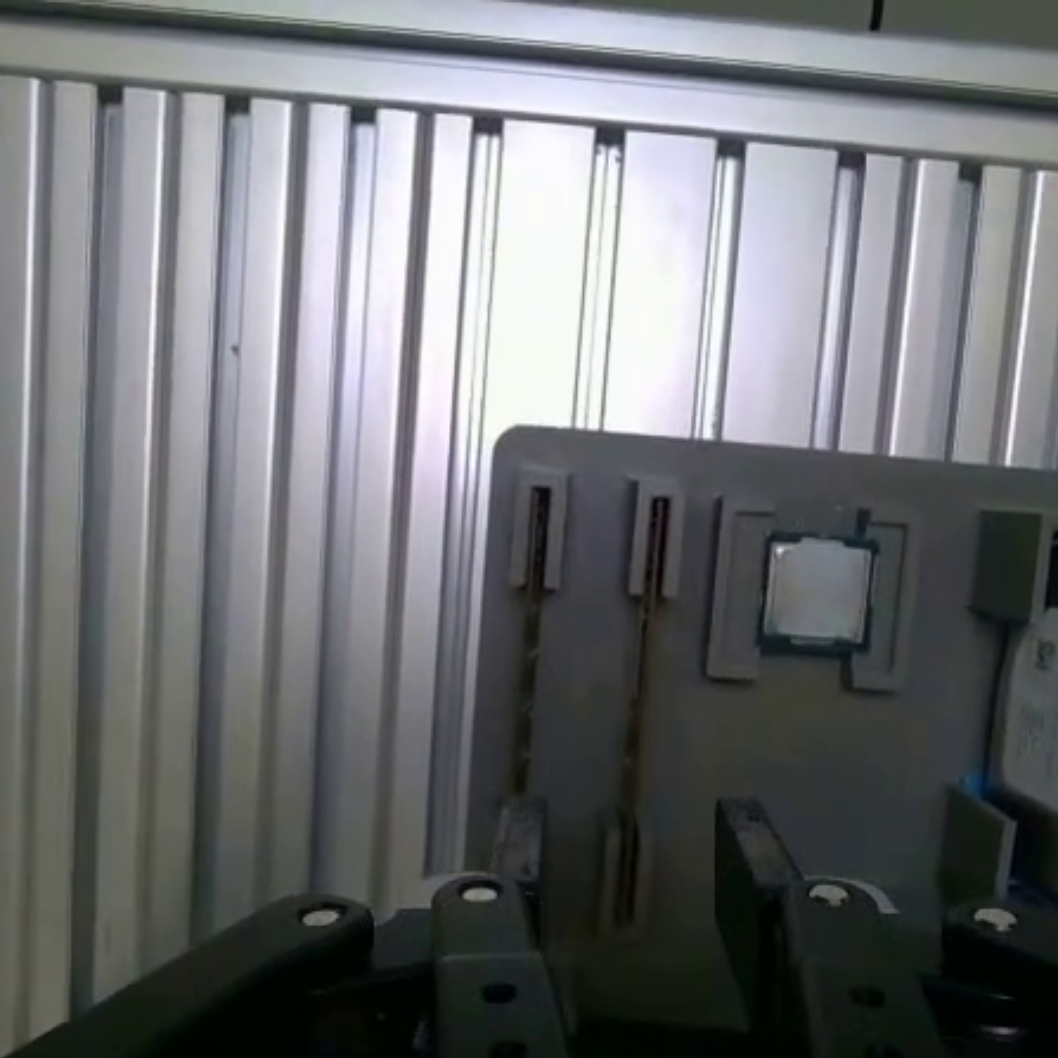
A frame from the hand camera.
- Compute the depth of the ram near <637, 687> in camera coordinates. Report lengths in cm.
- Around 30.1 centimetres.
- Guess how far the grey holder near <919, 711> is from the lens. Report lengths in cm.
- I'd estimate 30.8 centimetres.
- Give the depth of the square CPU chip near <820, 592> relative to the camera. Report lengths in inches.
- It's 11.5 inches away.
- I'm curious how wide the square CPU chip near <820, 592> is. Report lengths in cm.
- Close to 3.3 centimetres.
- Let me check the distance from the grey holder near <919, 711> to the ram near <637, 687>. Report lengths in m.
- It comes to 0.094 metres.
